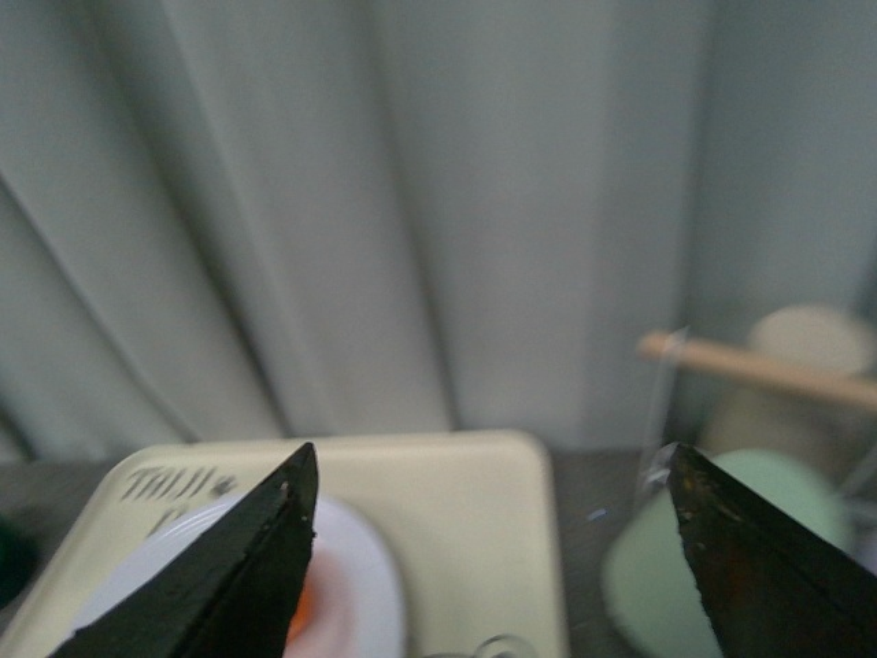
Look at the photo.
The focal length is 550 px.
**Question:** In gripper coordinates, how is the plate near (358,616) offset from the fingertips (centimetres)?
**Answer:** left by 6.4, down by 28.2 and forward by 14.9

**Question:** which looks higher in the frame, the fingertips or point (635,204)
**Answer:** point (635,204)

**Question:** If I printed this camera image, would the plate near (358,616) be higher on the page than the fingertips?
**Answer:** no

